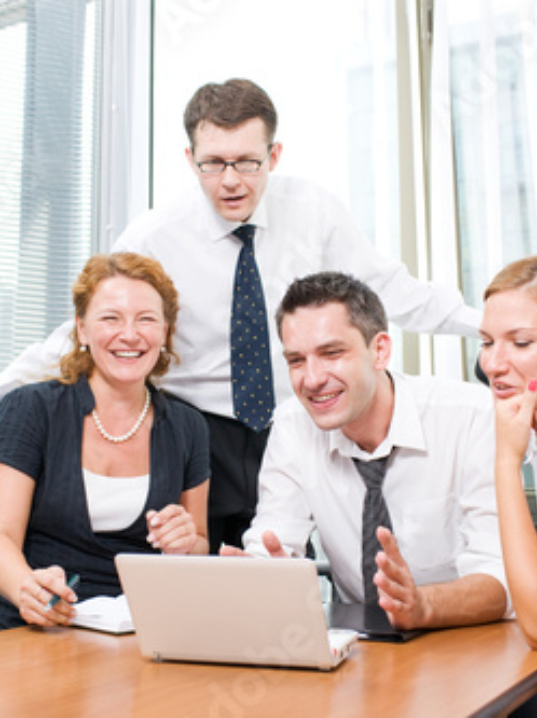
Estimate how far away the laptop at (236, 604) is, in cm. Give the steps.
Edges: (133, 626), (356, 635)
Actual span ~ 29.3 cm
Span in pixels = sqrt((356 - 133)**2 + (635 - 626)**2) = 223 px
Focal length ~ 920 px
Depth = focal length * actual span / span in pixels = 920 * 29.3 / 223 = 120.9 cm
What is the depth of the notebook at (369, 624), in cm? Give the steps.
Edges: (328, 617), (421, 632)
Actual span ~ 15.2 cm
Span in pixels = sqrt((421 - 328)**2 + (632 - 617)**2) = 94 px
Depth = focal length * actual span / span in pixels = 920 * 15.2 / 94 = 148.8 cm
